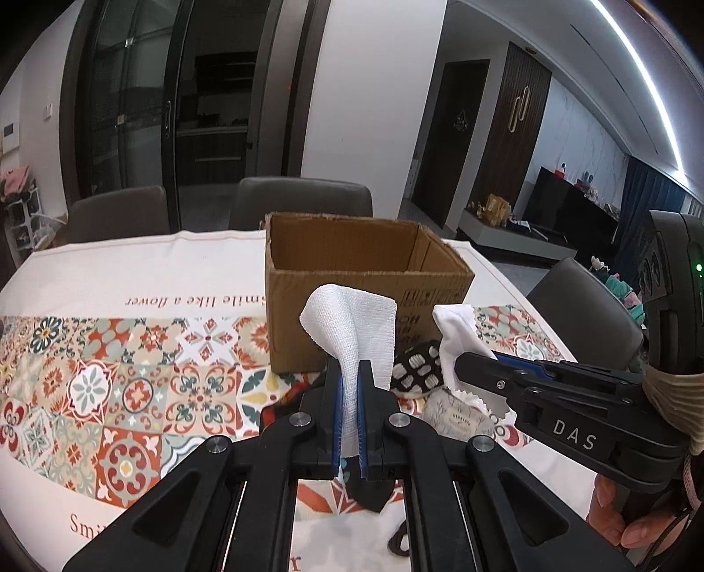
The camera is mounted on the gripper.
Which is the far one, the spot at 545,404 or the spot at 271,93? the spot at 271,93
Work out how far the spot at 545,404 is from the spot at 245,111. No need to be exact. around 12 ft
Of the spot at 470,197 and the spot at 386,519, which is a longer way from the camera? the spot at 470,197
